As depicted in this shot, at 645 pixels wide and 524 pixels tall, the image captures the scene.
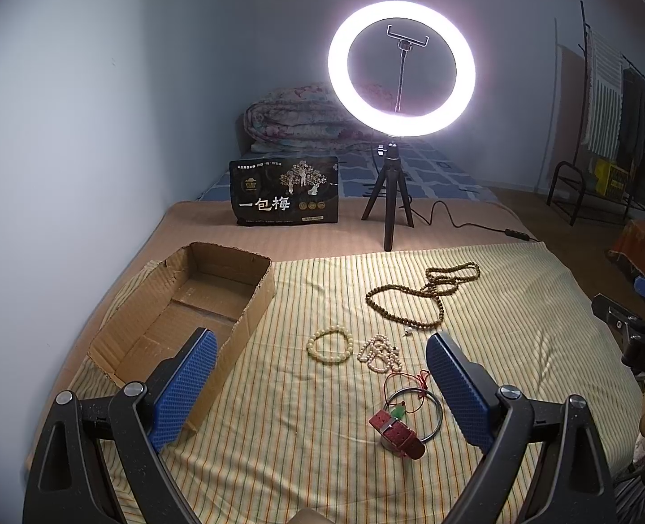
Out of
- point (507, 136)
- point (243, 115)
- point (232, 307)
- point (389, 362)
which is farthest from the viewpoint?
point (507, 136)

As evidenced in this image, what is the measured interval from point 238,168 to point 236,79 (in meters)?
0.818

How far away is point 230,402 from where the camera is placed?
278mm

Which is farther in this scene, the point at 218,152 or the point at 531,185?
the point at 531,185

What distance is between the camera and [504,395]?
0.064 meters

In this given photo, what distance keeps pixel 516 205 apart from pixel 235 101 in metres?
1.809

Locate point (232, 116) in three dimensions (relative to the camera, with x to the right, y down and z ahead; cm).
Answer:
(-39.3, -63.9, 105.1)

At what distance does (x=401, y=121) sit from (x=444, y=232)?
0.884 feet

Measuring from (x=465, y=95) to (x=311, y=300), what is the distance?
43.2cm

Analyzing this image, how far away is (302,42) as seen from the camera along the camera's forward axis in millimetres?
1125

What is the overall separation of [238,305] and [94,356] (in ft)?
0.744

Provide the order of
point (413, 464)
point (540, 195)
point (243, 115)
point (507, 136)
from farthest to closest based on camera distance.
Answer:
point (540, 195)
point (507, 136)
point (243, 115)
point (413, 464)

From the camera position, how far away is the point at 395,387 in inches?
11.55

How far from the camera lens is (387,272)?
0.463m

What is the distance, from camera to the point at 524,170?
5.403 ft

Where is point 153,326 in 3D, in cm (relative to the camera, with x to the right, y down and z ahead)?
(-25.4, 9.8, 35.2)

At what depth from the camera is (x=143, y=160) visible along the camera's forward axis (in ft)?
1.708

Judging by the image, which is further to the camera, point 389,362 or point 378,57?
point 378,57

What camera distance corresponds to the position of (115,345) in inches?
11.27

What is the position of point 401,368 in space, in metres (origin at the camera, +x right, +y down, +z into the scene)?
(0.097, 0.130, 0.312)

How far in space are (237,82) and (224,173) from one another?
18.51 inches

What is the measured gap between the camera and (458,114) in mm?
388

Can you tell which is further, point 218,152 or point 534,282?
point 218,152
